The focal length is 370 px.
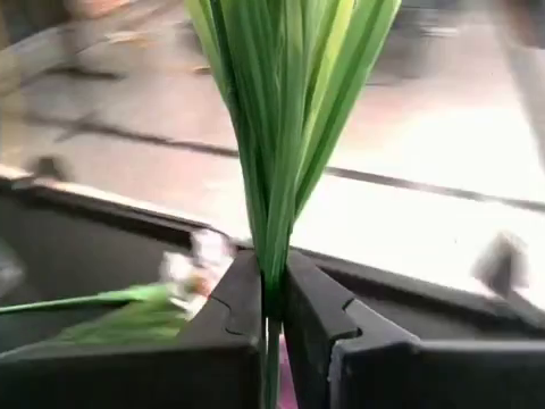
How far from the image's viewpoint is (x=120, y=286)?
396 mm

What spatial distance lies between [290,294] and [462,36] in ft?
12.777

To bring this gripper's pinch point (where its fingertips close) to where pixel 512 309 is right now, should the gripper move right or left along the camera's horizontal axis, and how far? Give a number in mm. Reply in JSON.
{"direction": "right", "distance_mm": 220}

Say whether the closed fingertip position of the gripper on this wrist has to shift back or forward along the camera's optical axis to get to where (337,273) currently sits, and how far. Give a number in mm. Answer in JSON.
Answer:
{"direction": "forward", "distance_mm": 294}

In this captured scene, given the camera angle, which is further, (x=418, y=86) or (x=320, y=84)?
(x=418, y=86)

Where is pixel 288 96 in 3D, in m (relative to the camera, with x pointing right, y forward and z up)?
(0.004, 0.085, 0.025)

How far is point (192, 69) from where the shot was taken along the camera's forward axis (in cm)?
296.8

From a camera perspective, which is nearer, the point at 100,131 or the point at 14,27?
the point at 100,131

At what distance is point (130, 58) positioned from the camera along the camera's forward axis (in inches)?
124.54

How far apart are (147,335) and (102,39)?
398.8 cm

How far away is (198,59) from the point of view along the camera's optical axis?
3.128 meters

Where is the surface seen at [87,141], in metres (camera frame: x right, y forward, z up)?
(-1.130, 2.168, 0.385)

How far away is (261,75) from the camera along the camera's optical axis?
0.272 ft

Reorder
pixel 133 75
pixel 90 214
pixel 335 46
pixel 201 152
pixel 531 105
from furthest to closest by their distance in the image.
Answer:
1. pixel 133 75
2. pixel 531 105
3. pixel 201 152
4. pixel 90 214
5. pixel 335 46

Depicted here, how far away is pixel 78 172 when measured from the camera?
6.354ft

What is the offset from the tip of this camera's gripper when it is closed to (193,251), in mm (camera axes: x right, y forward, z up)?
(-97, 324, -38)

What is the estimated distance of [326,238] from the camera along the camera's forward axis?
1633 millimetres

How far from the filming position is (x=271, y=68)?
0.082 metres

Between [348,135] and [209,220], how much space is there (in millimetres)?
1929

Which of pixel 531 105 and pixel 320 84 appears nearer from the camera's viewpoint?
pixel 320 84

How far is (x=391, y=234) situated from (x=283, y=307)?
1.652 m

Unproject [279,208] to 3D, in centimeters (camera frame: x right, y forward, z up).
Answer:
(0.2, 9.2, -0.1)

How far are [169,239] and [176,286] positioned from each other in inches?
3.04

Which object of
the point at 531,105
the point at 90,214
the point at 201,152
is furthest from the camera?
the point at 531,105

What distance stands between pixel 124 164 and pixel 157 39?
6.858 feet

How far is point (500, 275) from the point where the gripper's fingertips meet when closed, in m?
0.358

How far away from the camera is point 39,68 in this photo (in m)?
3.074
